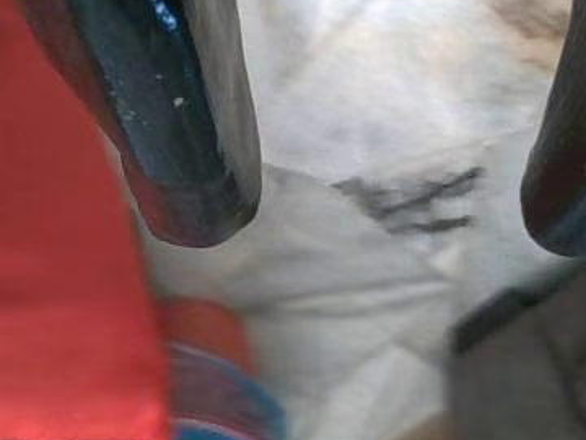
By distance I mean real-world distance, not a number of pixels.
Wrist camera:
Prompt: How far would I have to move to get from the point at (489,113) to the point at (122,370) in a straight line? Roughly is fine.
Response: It's about 0.60 m.

Prompt: How far would I have to move to get from the point at (295,28) to the point at (443,72) in a straight line? Roughly is fine.
Response: It's about 0.19 m.

Prompt: How far would I have to move to get from the point at (10,224) to the point at (378,59) in a straight line? Roughly is fine.
Response: It's about 0.52 m.

